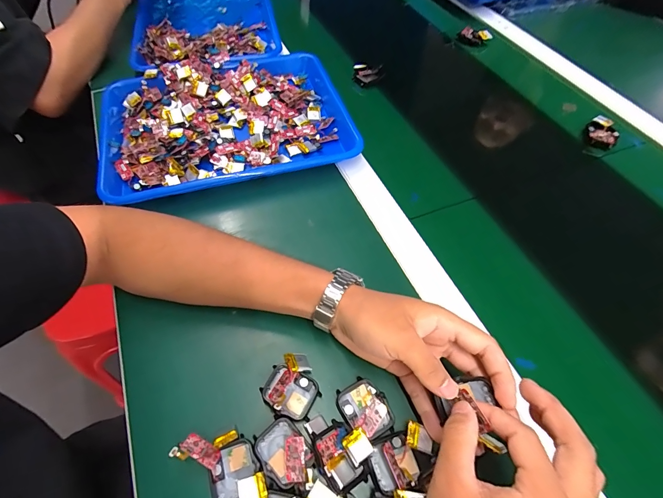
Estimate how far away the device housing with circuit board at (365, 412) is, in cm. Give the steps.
Opposite edges: (348, 386), (384, 433)
Physical size ≈ 5.1 cm
Apparent size = √((384 - 348)² + (433 - 386)²) = 59 px
Focal length ≈ 340 px
Distance from the camera = focal length × physical size / apparent size = 340 × 5.1 / 59 = 29.4 cm
